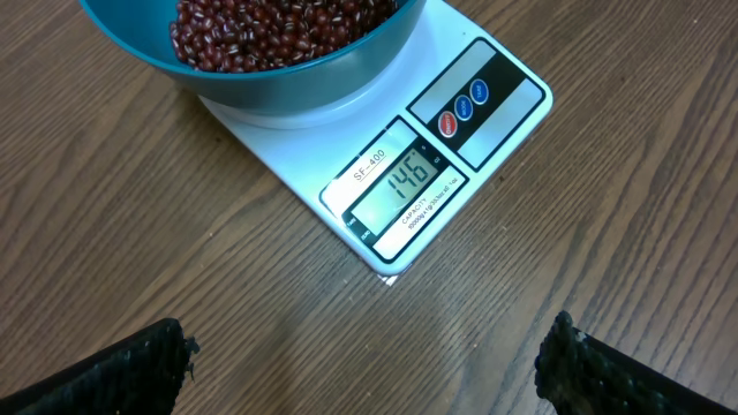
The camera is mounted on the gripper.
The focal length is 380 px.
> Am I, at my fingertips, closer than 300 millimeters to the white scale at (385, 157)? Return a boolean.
true
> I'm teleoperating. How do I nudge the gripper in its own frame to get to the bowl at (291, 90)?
left: 32 millimeters; up: 48 millimeters; forward: 91 millimeters
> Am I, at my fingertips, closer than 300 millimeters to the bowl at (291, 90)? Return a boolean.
true
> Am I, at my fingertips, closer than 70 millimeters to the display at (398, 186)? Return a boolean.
false
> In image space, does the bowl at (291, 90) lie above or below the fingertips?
above
